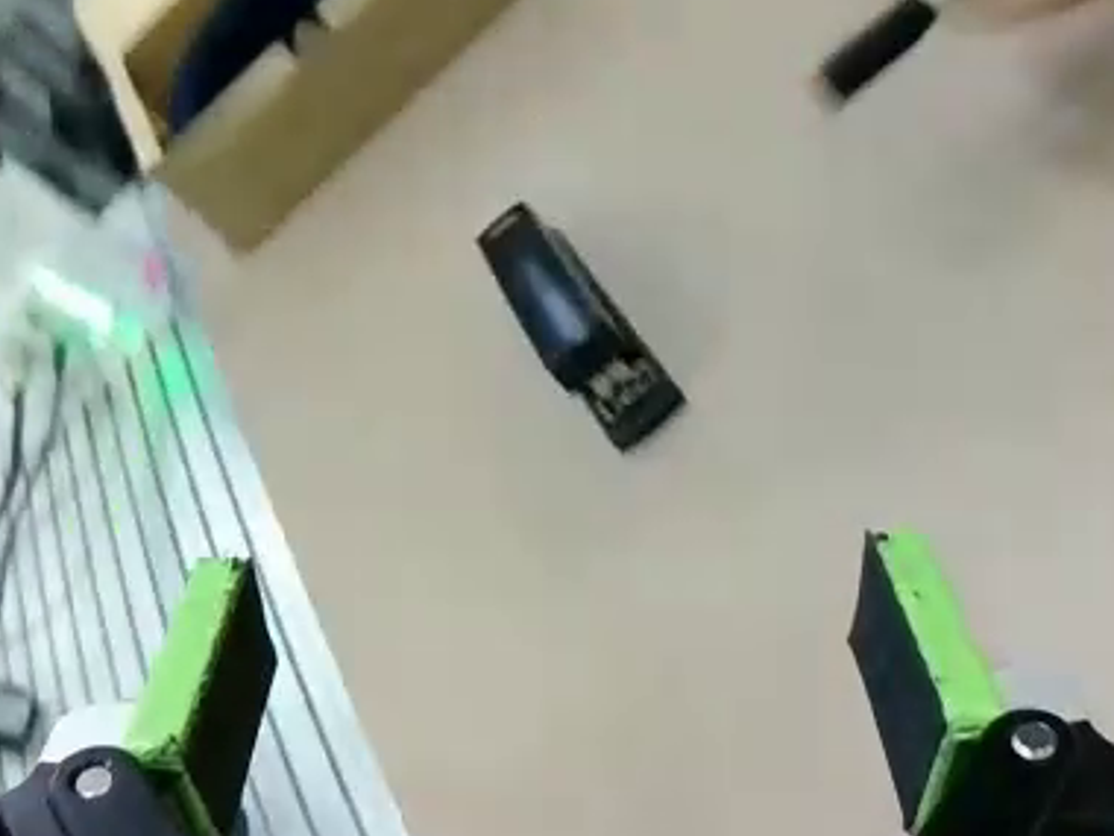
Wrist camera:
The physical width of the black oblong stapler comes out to 3.2cm.
